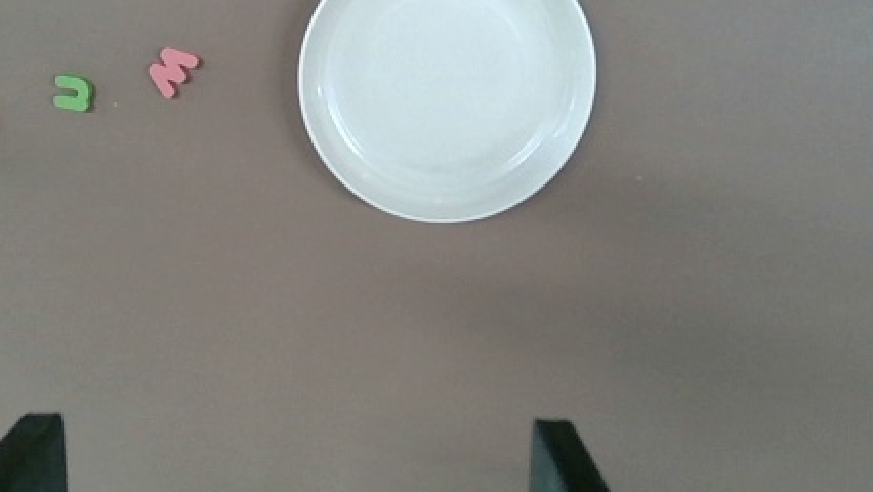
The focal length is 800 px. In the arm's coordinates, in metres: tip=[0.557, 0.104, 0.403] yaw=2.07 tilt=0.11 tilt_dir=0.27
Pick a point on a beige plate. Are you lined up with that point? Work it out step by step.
Beige plate: at (449, 78)
Spot straight below the gripper: (350, 108)
Error right in the image ≈ 0.069 m
Error up in the image ≈ 0.019 m
Image right, in the arm's axes = (cos(yaw), sin(yaw)) = (cos(2.07), sin(2.07)) = (-0.479, 0.878)
Image up, in the arm's axes = (-sin(yaw), cos(yaw)) = (-0.878, -0.479)
Move = error right × image right + error up × image up = 0.069 × (-0.479, 0.878) + 0.019 × (-0.878, -0.479) = (-0.050, 0.051) m
Target = tip + move = (0.557, 0.104) + (-0.050, 0.051) = (0.507, 0.155) m
Length of the move = √((-0.050)² + 0.051²) = 0.071 m
Lined up (within 0.02 m)? 0.071 ≥ 0.02, so no
